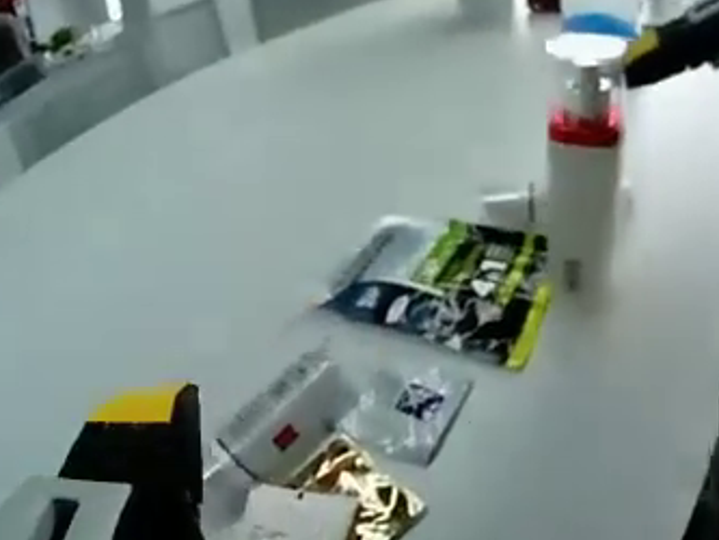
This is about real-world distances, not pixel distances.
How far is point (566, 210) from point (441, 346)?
0.368 feet

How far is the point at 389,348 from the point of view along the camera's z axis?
0.289 meters

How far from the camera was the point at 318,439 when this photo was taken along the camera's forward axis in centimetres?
25.0

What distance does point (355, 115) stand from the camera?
1.919 feet

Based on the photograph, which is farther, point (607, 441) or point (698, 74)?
point (698, 74)

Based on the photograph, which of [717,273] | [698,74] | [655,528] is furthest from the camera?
[698,74]

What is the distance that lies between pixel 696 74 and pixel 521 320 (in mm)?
535

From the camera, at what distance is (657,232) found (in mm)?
296

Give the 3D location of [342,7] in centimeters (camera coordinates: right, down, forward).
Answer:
(-17.3, -170.0, 267.0)

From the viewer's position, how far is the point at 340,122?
0.575m

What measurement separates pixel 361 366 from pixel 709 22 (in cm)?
28.9

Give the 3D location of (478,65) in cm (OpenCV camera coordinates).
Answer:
(18.0, -31.6, 64.5)

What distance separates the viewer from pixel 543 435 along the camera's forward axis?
0.218 metres

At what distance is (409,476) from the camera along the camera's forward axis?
0.731 ft

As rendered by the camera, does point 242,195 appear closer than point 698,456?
No

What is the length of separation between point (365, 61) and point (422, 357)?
659 millimetres

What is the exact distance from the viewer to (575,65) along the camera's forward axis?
0.575 ft
